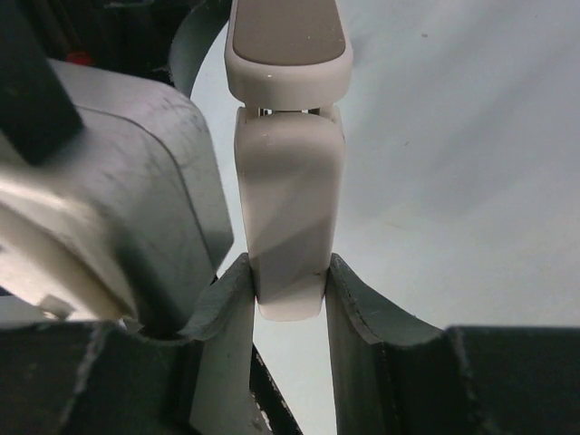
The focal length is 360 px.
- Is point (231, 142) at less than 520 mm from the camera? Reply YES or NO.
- YES
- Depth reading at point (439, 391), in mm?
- About 43 mm
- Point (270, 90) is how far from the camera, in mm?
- About 79 mm
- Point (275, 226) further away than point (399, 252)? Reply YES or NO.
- NO
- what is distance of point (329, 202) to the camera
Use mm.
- About 104 mm
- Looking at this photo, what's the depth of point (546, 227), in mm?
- About 162 mm
